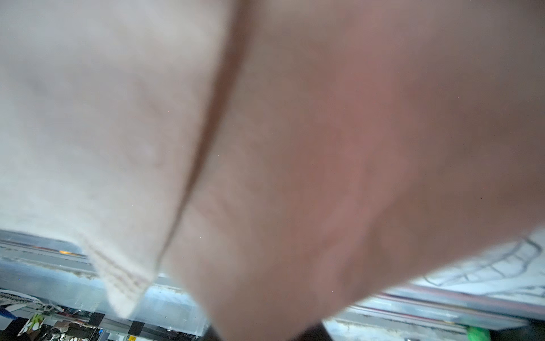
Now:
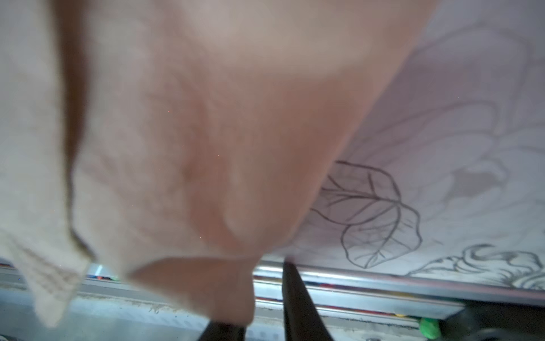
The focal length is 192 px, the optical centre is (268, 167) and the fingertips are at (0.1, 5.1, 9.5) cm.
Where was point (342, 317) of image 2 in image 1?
[386, 318]
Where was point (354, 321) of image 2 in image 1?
[398, 322]
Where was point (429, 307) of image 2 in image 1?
[485, 320]
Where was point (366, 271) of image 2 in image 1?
[438, 288]
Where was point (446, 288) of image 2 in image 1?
[518, 307]
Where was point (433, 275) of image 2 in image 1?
[514, 298]
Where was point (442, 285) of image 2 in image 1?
[515, 305]
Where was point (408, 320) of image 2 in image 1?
[455, 327]
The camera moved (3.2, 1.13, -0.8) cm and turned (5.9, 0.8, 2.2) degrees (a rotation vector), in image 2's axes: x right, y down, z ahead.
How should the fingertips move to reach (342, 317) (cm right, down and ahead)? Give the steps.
In image 1: (386, 318)
Lens distortion: small
With the camera's turn undone = (386, 318) rotated by (-5.9, -0.8, -2.2) degrees = (400, 346)
Shift in x = 400 − 342 = 58 px
Pixels from centre = 400 − 268 = 132 px
Depth = (focal length × move right − pixels from centre × move ahead) / shift = (192 × 3.2 − 132 × (-0.8)) / 58 = (614.4 − (-105.6)) / 58 = 720 / 58 = 12.4 cm
Right of the camera ≈ 4.9 cm
Down from the camera ≈ 9.1 cm
From the fingertips = (right, down, depth) − fingertips = (4.9, 9.1, 12.4) − (0.1, 5.1, 9.5) = (4.8, 4.0, 2.9) cm
Between the fingers? no
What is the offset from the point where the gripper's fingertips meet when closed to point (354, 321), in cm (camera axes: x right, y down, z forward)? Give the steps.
In image 1: (398, 322)
Lens distortion: small
With the camera's turn undone = (398, 322) rotated by (-5.9, -0.8, -2.2) degrees = (413, 350)
Shift in x = 413 − 354 = 59 px
Pixels from centre = 413 − 268 = 145 px
Depth = (focal length × move right − pixels from centre × move ahead) / shift = (192 × 3.2 − 145 × (-0.8)) / 59 = (614.4 − (-116)) / 59 = 730.4 / 59 = 12.4 cm
Right of the camera ≈ 5.6 cm
Down from the camera ≈ 9.3 cm
From the fingertips = (right, down, depth) − fingertips = (5.6, 9.3, 12.4) − (0.1, 5.1, 9.5) = (5.5, 4.2, 2.9) cm
Between the fingers? no
